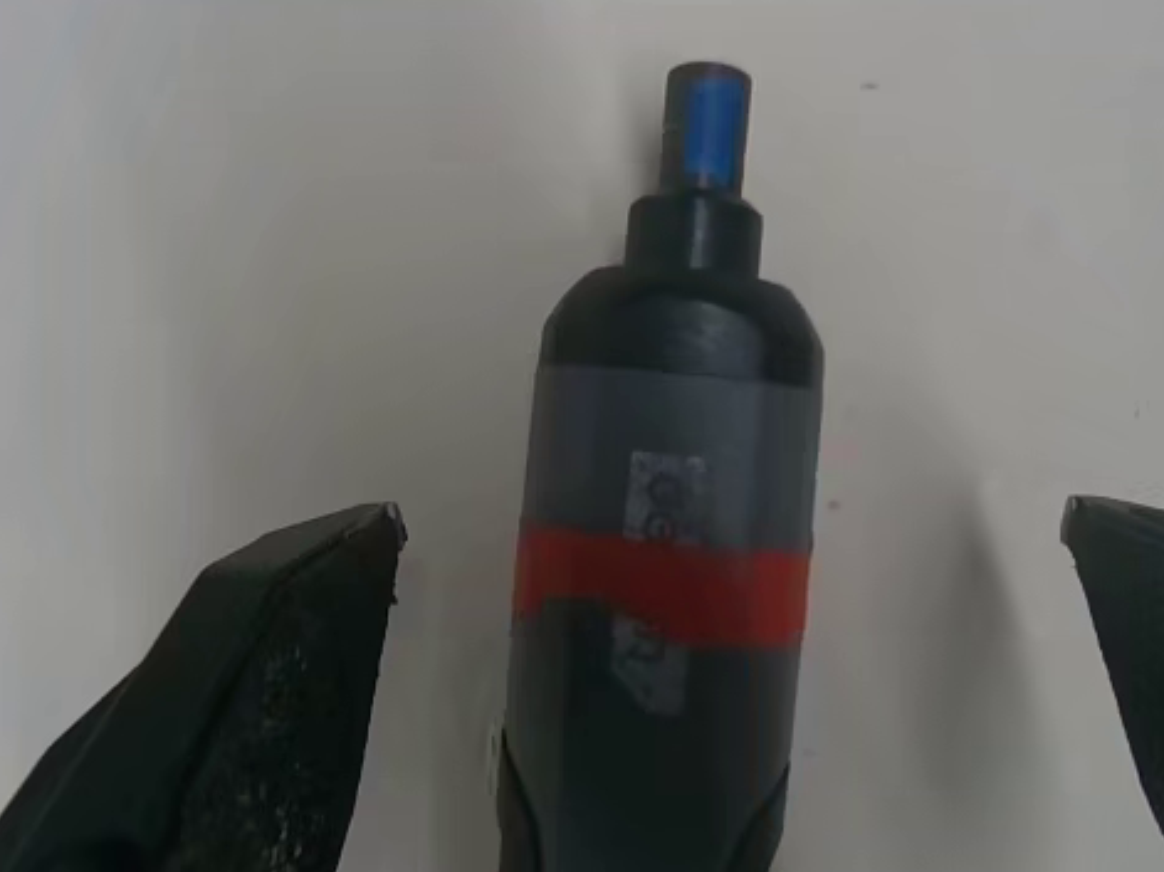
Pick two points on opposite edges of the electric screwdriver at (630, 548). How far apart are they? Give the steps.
Actual span ≈ 2.9 cm
Opposite edges: (520, 542), (809, 558)
Span in pixels = √((809 - 520)² + (558 - 542)²) = 289 px
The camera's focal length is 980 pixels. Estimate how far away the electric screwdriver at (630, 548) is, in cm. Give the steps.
Distance = focal length · actual span / span in pixels = 980 · 2.9 / 289 = 9.8 cm
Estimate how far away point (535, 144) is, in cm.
11.9
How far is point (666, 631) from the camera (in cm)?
9.1
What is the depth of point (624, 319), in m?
0.10
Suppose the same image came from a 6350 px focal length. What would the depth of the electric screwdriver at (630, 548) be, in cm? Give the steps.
Distance = focal length · actual span / span in pixels = 6350 · 2.9 / 289 = 63.7 cm
